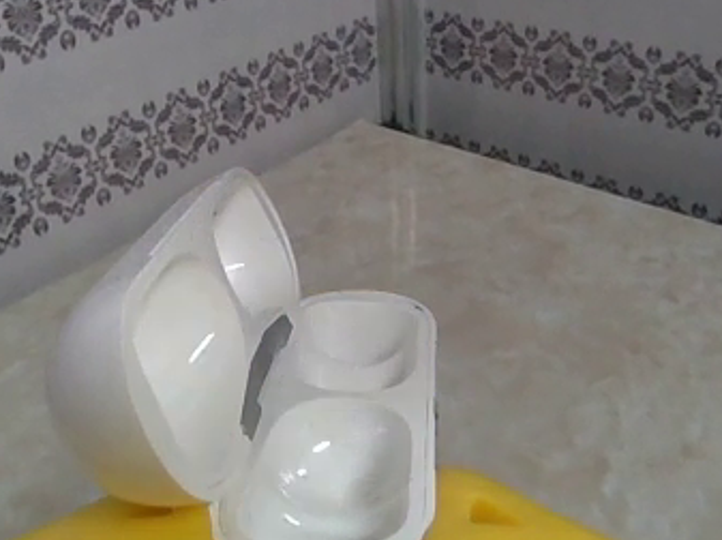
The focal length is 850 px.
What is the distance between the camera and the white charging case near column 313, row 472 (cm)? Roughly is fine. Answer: Around 8cm.
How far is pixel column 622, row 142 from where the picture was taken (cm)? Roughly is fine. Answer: Around 79cm.
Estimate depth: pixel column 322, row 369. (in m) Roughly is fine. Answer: Around 0.11m.
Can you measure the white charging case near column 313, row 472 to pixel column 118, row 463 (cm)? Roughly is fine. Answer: Around 2cm.
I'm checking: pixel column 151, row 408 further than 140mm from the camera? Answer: No.
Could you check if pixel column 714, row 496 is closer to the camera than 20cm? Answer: No.
